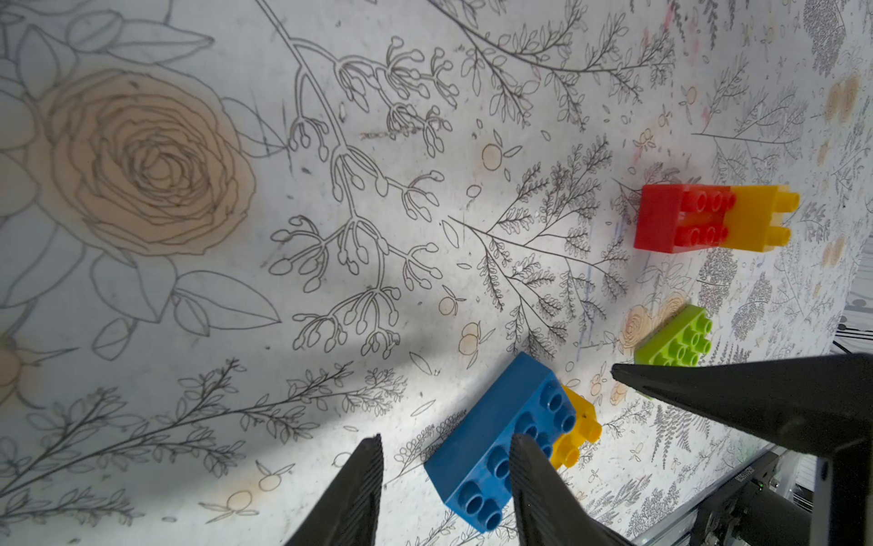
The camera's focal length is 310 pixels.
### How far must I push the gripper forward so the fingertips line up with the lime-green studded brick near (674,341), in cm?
about 9.3 cm

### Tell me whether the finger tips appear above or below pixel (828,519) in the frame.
above

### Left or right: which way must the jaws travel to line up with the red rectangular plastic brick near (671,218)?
right

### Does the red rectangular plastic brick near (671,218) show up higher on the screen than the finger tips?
yes

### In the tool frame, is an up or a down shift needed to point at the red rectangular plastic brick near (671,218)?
up

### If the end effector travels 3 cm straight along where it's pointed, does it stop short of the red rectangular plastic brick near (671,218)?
yes

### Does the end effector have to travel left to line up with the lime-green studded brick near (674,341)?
no

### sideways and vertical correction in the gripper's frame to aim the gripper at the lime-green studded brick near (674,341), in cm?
14.7 cm to the right / 3.5 cm down

